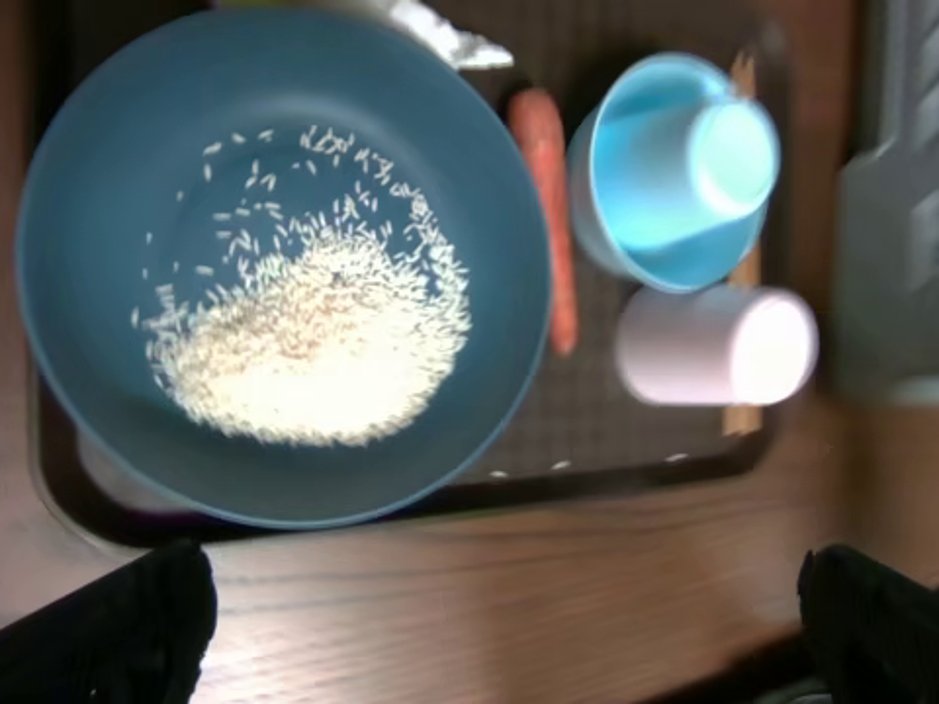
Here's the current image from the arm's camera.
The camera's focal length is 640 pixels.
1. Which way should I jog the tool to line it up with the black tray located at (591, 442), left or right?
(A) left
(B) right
B
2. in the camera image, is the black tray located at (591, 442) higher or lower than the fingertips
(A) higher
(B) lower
A
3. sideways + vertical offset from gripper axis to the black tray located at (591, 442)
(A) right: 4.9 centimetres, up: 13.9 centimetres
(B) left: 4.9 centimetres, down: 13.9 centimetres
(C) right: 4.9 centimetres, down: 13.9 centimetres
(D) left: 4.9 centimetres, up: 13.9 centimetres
C
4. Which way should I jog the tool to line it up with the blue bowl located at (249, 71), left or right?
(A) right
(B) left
B
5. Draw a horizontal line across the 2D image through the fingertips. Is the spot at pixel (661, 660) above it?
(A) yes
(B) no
B
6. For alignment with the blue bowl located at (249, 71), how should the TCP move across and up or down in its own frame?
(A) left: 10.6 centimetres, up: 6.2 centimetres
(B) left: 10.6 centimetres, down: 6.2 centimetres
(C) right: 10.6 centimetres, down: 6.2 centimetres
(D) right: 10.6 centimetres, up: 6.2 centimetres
A
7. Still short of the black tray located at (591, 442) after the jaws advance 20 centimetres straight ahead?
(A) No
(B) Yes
B
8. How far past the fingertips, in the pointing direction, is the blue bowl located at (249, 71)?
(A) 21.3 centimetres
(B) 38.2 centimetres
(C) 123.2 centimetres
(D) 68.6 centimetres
A
